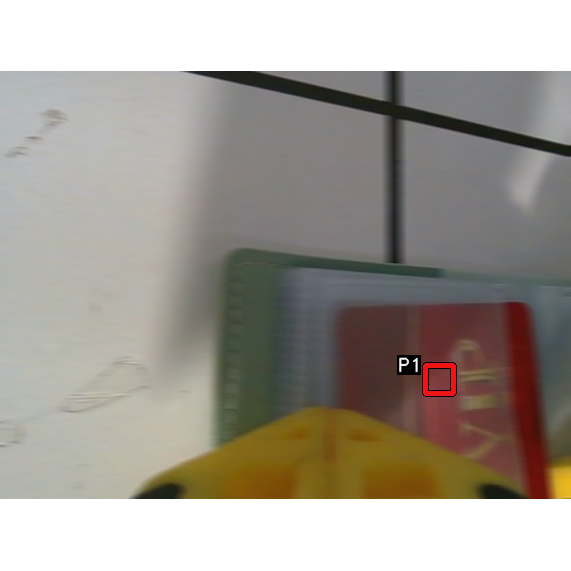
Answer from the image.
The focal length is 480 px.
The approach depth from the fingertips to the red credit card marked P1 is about 0.6 inches.
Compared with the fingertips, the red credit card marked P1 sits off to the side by 1.0 inches to the right.
